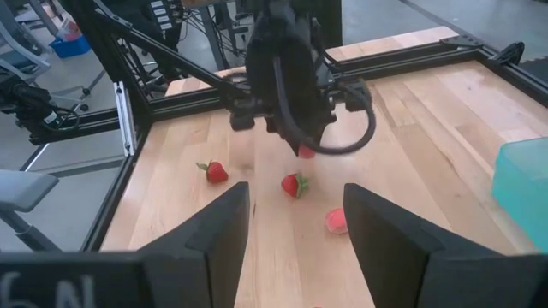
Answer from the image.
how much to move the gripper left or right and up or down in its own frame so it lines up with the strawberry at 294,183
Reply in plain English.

It's 1.6 centimeters right and 12.0 centimeters down.

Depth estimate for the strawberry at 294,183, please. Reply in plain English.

Roughly 39.2 centimeters from the viewpoint.

